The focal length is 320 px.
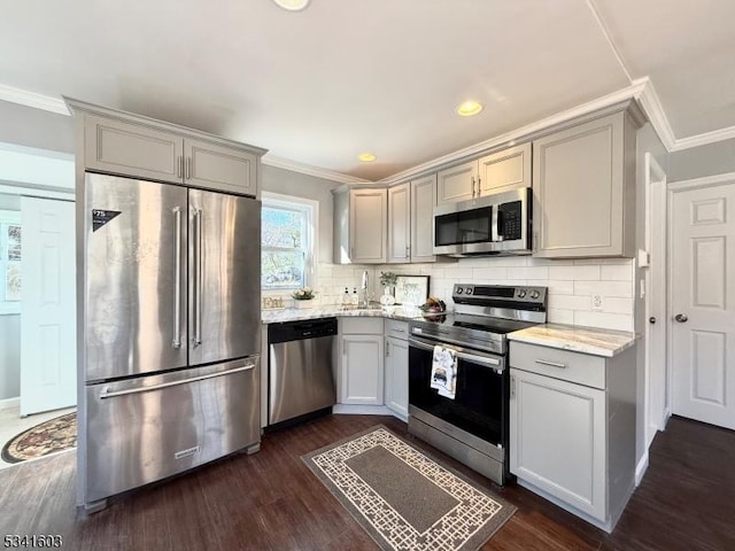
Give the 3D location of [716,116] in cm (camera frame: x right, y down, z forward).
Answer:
(246, -112, 224)

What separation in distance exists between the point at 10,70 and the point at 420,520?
3.39 meters

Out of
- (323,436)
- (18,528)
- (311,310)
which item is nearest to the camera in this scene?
(18,528)

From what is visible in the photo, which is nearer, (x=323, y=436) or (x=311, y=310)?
(x=323, y=436)

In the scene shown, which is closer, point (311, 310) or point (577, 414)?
point (577, 414)

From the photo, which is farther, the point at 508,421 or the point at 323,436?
the point at 323,436

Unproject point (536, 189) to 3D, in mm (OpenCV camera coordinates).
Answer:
(1189, -600, 2223)

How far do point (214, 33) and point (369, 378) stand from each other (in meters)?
2.65

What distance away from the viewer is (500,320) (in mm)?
2557

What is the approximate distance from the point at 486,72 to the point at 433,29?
481mm

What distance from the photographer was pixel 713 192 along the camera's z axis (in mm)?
2607

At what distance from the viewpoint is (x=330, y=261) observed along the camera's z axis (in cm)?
362

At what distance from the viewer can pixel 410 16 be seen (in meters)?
1.39

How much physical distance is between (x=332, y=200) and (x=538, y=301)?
2.36 m

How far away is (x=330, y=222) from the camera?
3.64m

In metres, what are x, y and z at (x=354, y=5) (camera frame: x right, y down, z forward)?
(-0.06, -1.14, 1.33)

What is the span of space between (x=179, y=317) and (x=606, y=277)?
280 cm

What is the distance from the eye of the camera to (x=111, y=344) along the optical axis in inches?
71.0

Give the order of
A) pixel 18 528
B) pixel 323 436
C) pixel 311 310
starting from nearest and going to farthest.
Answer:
pixel 18 528, pixel 323 436, pixel 311 310

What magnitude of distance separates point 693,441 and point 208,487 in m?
3.58

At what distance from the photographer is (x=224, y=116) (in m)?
2.29

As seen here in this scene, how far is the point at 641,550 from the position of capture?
59.6 inches

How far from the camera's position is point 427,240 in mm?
3025
